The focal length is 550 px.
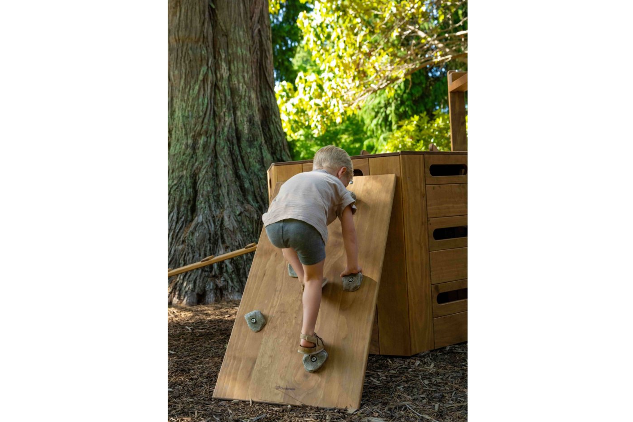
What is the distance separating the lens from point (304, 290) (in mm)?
3116

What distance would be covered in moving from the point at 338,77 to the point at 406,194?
8191 millimetres

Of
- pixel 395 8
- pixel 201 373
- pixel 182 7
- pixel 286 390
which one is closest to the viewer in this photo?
pixel 286 390

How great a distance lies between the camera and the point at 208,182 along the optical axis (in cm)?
617

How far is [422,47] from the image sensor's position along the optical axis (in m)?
11.8

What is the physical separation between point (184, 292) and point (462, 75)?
358cm

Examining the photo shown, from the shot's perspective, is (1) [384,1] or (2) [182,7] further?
(1) [384,1]

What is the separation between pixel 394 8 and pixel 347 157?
8.73 m

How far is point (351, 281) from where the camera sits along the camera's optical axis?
330 cm

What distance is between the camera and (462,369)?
3553 mm

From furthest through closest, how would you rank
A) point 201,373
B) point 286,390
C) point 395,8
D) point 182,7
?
point 395,8
point 182,7
point 201,373
point 286,390

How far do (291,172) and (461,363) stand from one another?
1.79 meters

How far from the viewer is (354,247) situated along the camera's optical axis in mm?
3213

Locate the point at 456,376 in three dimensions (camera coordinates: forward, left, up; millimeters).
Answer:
(3423, -875, -1033)

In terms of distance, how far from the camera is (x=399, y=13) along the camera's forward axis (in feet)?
36.2

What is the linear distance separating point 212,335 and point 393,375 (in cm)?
187

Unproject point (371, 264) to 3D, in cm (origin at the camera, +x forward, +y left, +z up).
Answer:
(337, -34, -33)

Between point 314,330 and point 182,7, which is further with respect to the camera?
point 182,7

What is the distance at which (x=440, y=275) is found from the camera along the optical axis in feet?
13.1

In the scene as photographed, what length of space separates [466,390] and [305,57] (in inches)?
718

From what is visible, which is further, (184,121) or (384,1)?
(384,1)

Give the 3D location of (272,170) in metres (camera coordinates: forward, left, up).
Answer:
(4.17, 0.34, 0.31)

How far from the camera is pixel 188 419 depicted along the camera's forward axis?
2912 millimetres
